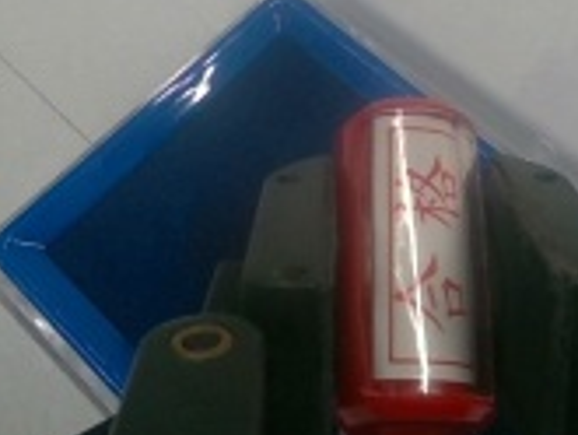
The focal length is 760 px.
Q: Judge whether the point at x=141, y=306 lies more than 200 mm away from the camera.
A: No
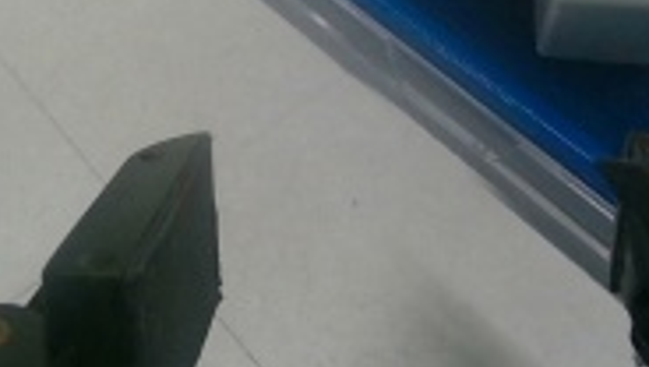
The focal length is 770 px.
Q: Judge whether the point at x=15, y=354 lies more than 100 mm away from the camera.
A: No
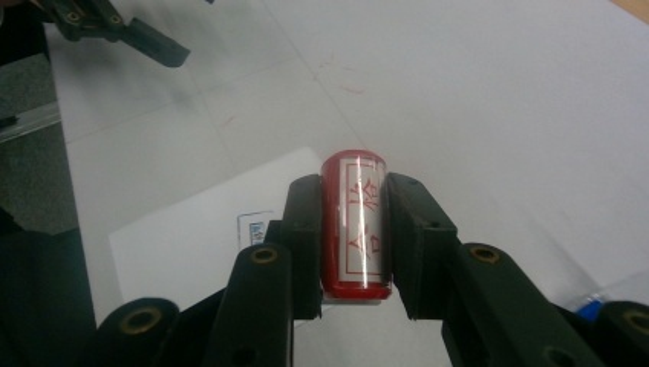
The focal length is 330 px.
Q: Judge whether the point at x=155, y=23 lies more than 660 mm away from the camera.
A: No
